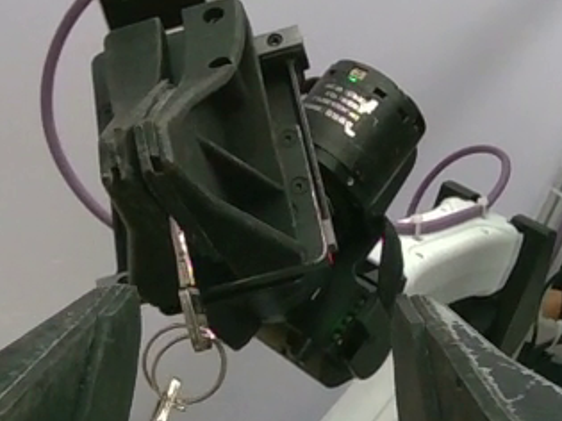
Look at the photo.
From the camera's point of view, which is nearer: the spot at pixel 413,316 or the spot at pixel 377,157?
The spot at pixel 413,316
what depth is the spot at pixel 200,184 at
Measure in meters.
0.189 m
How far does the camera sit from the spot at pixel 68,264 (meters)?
0.761 m
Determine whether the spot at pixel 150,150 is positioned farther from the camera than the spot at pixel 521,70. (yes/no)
No
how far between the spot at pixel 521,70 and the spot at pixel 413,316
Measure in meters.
0.690 m
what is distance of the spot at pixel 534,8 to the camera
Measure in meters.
0.747 m
